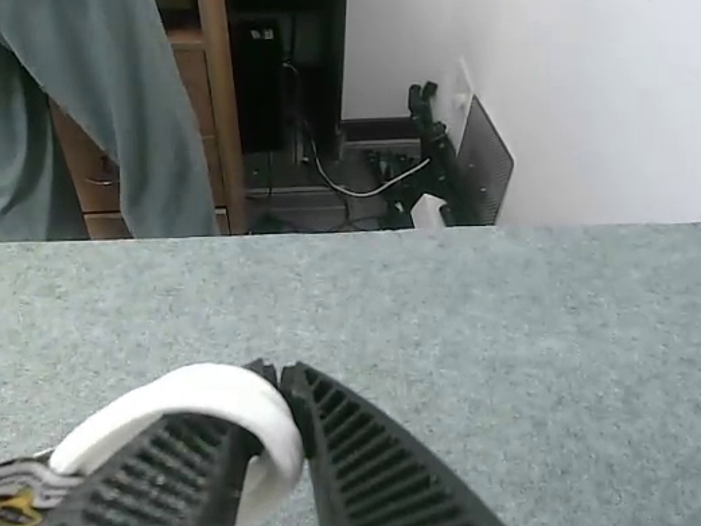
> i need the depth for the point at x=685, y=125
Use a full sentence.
The depth of the point at x=685, y=125 is 70.1 cm.
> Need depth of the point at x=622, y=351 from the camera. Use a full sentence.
The point at x=622, y=351 is at a depth of 48.3 cm.
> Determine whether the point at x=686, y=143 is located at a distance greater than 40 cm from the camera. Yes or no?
Yes.
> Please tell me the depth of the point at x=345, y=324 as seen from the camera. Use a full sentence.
The point at x=345, y=324 lies at roughly 49.4 cm from the camera.
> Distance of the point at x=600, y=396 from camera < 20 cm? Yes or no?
No.
